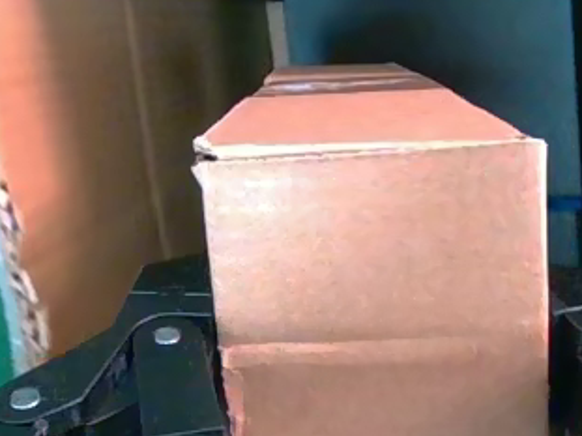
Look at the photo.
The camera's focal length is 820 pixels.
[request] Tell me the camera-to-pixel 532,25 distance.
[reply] ~47.7cm
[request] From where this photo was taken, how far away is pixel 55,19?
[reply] ~32.3cm
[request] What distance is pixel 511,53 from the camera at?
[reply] ~48.4cm
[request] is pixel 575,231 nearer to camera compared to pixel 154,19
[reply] No
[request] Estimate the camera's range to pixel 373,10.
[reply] ~49.1cm
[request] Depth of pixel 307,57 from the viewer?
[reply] ~50.7cm
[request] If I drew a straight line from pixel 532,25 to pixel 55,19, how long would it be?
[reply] ~28.3cm
